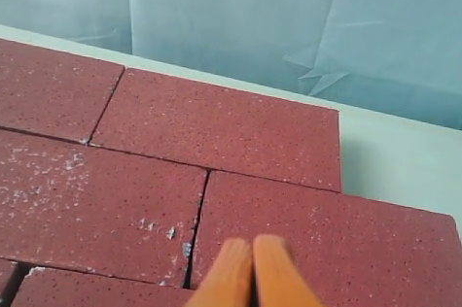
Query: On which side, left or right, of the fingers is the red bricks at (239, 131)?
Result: Left for the red bricks at (239, 131).
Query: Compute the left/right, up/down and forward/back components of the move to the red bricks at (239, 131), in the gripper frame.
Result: It's 0.5 inches to the left, 3.3 inches down and 14.0 inches forward.
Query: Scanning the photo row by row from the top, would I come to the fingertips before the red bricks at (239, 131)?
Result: No.
